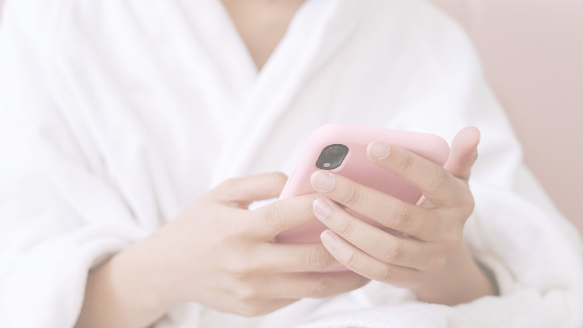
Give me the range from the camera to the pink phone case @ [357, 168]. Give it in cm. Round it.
Around 31 cm
